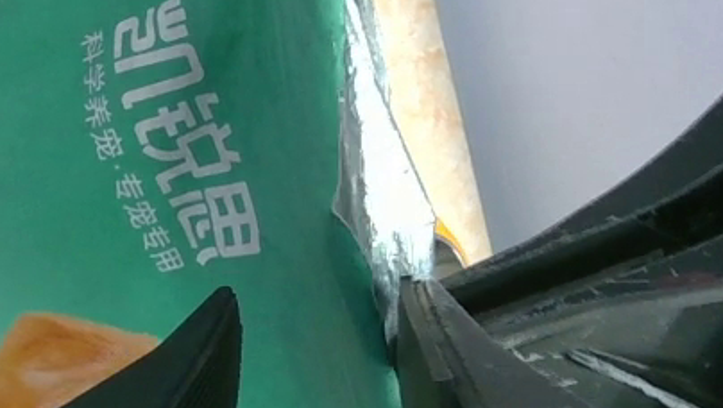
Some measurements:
Query: Is it more than 0.08 meters from the camera to the point at (426, 328)?
Result: Yes.
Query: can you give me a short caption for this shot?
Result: black gripper close to a green package with chinese lettering.
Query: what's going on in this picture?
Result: a close-up of a green bag with white chinese writing and a shiny silver edge, with dark gripper fingers right up against it.
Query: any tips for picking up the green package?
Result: grip it gently but firmly, since the packaging looks soft and could crumple or slip.
